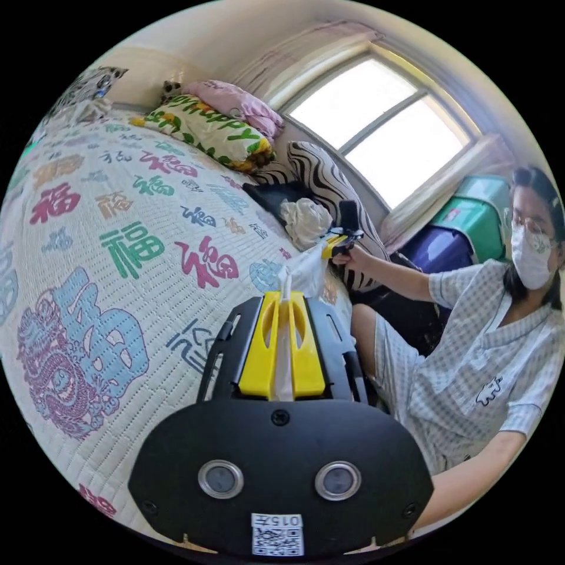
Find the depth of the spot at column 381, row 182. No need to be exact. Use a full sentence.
Along the camera's viewing axis, the spot at column 381, row 182 is 109 centimeters out.
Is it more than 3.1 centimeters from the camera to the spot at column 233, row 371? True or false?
True.
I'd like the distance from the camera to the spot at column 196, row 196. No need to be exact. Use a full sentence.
Measured from the camera, the spot at column 196, row 196 is 35 centimeters away.
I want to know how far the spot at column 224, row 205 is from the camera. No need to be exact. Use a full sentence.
Seen from the camera, the spot at column 224, row 205 lies at a depth of 42 centimeters.
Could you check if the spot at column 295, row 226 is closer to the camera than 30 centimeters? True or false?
False.
